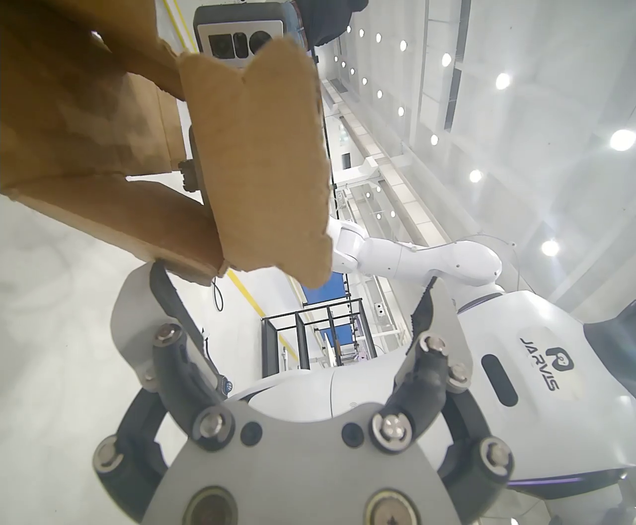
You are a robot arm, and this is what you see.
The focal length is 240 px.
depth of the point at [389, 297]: 5059 mm
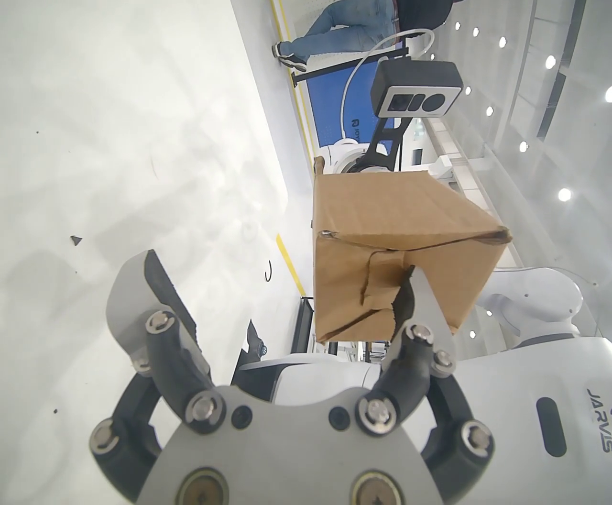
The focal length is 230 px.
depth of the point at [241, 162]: 405 mm
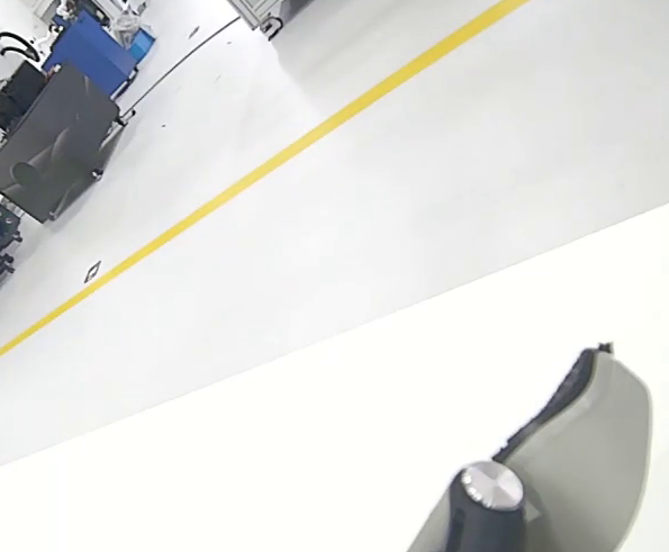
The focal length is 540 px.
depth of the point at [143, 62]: 3630 mm
